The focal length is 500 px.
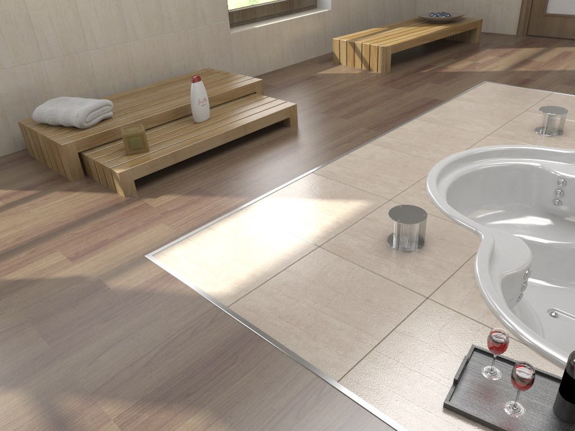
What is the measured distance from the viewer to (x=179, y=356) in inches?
61.5

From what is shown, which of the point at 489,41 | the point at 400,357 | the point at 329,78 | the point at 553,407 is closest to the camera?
the point at 553,407

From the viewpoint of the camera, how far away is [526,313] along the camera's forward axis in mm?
2189

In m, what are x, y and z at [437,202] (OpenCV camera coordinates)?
(0.68, -0.06, 2.25)

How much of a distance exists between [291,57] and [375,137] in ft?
6.44

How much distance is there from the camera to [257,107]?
3203 mm

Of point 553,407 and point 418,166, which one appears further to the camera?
point 418,166

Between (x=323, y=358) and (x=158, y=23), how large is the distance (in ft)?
9.64

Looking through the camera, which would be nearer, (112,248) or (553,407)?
(553,407)

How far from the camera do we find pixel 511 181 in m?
2.76

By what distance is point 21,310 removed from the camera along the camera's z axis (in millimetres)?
1807

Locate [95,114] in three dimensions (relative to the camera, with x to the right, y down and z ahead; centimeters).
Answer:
(-109, -57, 283)

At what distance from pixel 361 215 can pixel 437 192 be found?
0.40 m

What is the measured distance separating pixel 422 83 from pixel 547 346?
281cm

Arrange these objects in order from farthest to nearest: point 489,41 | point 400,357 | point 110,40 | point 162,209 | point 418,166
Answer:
point 489,41
point 110,40
point 418,166
point 162,209
point 400,357

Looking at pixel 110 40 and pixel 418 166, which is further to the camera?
pixel 110 40

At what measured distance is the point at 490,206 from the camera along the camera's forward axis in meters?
2.83

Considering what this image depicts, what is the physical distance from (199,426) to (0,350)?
0.77m

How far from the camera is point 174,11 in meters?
3.64

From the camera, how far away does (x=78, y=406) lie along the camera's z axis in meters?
1.42

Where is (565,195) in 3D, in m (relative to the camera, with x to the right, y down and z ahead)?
(1.45, -0.10, 2.60)

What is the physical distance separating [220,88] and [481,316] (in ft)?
7.73

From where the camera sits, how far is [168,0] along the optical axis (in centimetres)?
358
